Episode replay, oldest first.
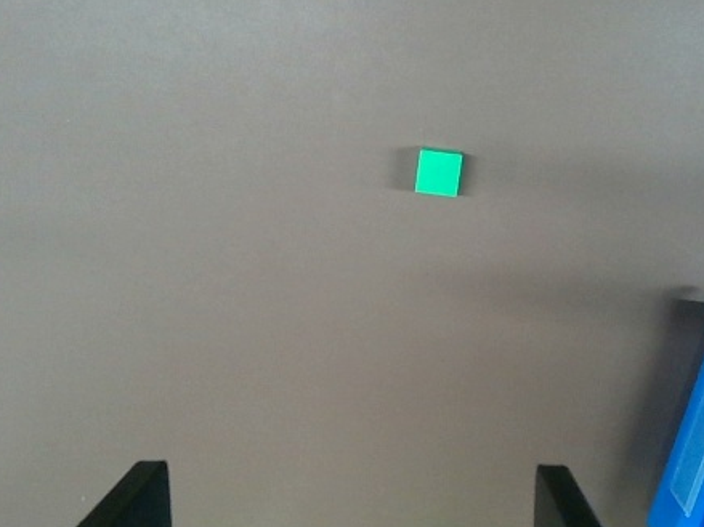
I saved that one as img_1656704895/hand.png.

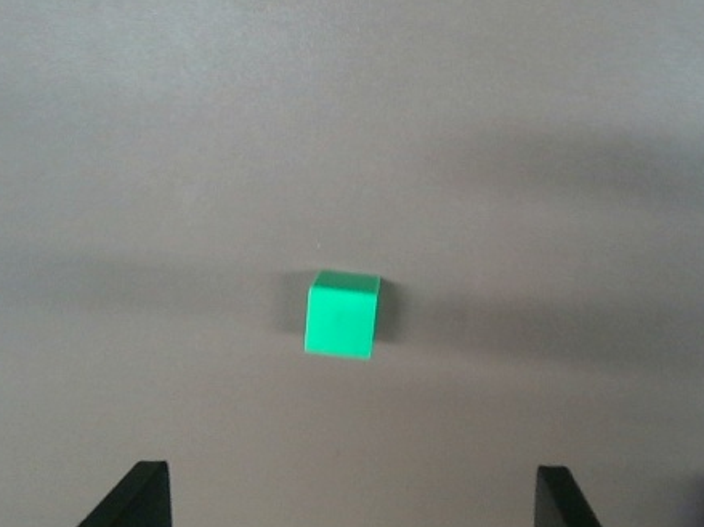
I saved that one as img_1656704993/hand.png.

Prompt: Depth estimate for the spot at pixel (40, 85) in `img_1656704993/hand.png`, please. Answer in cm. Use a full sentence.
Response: The spot at pixel (40, 85) in `img_1656704993/hand.png` is at a depth of 33.8 centimetres.

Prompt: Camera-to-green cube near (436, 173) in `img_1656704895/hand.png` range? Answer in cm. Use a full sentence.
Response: The picture puts the green cube near (436, 173) in `img_1656704895/hand.png` at a depth of 51.9 centimetres.

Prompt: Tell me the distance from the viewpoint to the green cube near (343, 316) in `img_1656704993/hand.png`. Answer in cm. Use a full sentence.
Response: The camera's distance to the green cube near (343, 316) in `img_1656704993/hand.png` comes out to 32.0 centimetres.

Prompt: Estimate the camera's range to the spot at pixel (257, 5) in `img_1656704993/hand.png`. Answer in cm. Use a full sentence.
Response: Along the camera's viewing axis, the spot at pixel (257, 5) in `img_1656704993/hand.png` is 31.5 centimetres out.

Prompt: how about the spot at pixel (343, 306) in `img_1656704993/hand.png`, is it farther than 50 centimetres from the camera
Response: No.

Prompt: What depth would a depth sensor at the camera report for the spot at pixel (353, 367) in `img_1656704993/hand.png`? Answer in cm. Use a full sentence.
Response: The camera is separated from the spot at pixel (353, 367) in `img_1656704993/hand.png` by 36.0 centimetres.

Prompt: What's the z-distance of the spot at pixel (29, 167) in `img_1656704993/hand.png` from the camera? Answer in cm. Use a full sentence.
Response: The z-distance from the camera to the spot at pixel (29, 167) in `img_1656704993/hand.png` is 35.0 centimetres.

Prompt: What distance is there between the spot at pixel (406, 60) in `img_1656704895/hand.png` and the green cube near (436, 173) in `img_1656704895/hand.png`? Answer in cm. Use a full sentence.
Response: The direct distance between the spot at pixel (406, 60) in `img_1656704895/hand.png` and the green cube near (436, 173) in `img_1656704895/hand.png` works out to 10.0 centimetres.

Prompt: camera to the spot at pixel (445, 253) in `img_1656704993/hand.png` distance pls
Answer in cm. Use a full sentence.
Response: The spot at pixel (445, 253) in `img_1656704993/hand.png` lies at roughly 33.7 centimetres from the camera.

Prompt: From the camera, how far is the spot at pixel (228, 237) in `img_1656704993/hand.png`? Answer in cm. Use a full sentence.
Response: The estimated depth of the spot at pixel (228, 237) in `img_1656704993/hand.png` from the camera is 34.8 centimetres.

